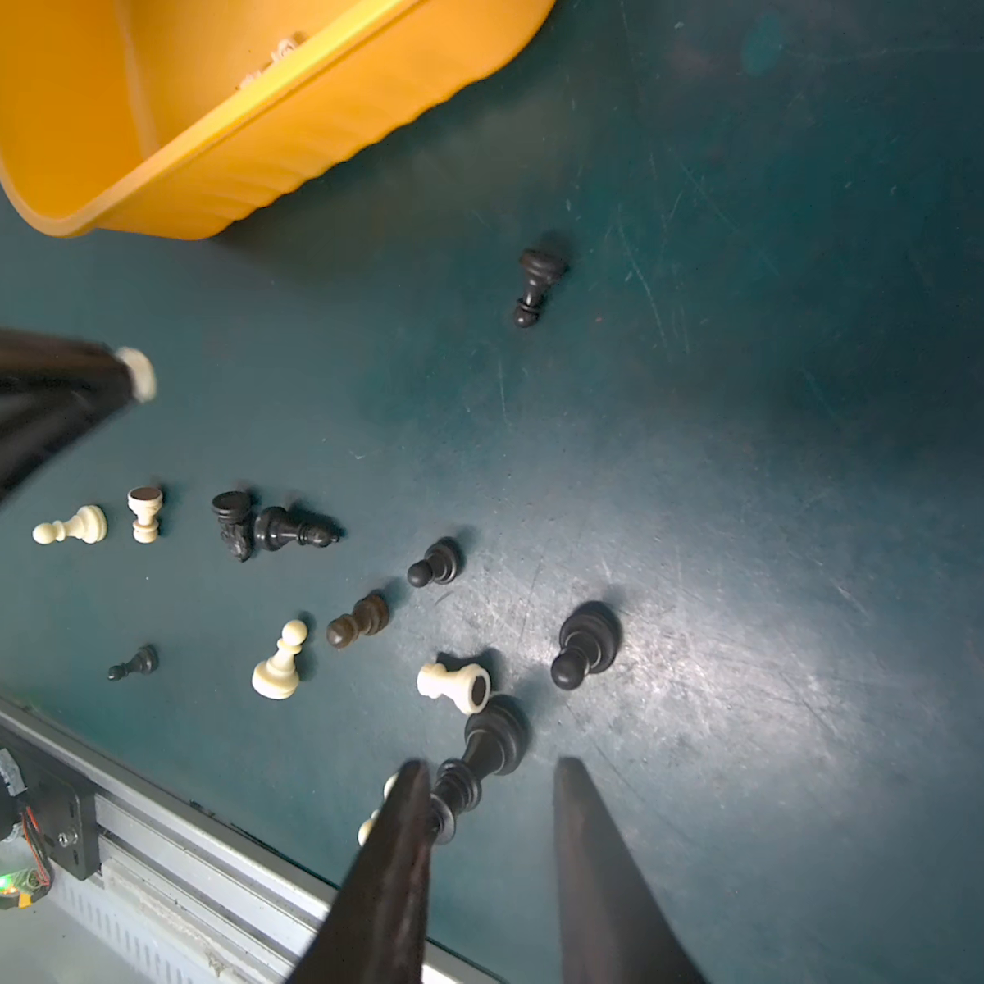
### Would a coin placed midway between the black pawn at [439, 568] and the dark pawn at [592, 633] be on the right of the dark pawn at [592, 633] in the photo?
no

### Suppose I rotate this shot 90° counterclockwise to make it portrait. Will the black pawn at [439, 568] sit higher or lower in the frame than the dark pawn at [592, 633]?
lower

